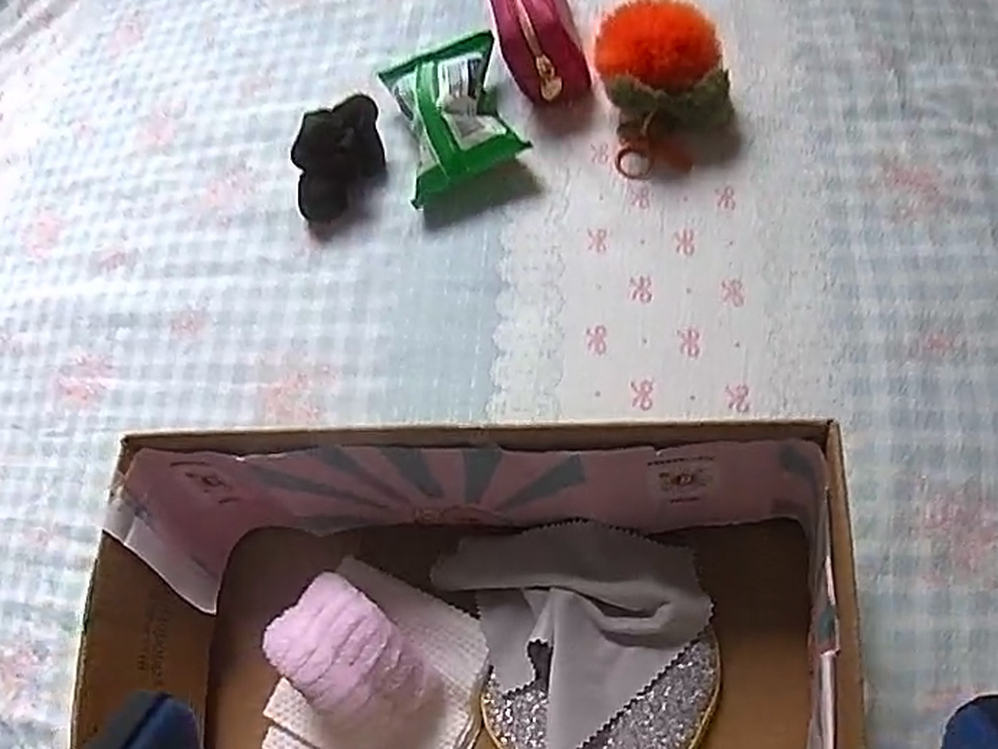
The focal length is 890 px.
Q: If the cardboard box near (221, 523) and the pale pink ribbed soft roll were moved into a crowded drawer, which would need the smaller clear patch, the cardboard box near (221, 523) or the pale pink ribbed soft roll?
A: the pale pink ribbed soft roll
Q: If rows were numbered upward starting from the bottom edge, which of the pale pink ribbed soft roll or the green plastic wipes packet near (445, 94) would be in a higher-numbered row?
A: the green plastic wipes packet
